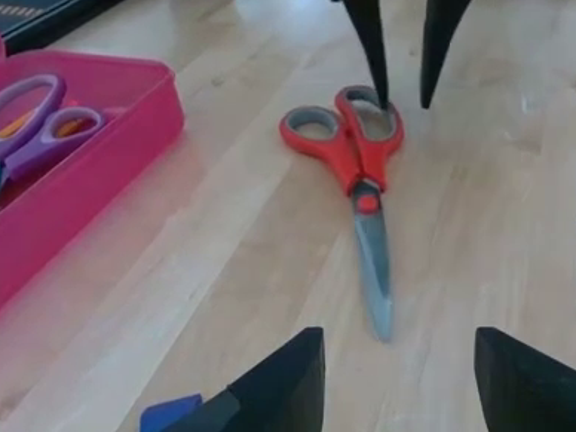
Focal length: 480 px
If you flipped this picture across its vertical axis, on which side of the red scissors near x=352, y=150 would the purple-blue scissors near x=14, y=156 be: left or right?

Right.

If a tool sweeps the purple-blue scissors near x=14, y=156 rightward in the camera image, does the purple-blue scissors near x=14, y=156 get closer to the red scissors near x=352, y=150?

Yes.

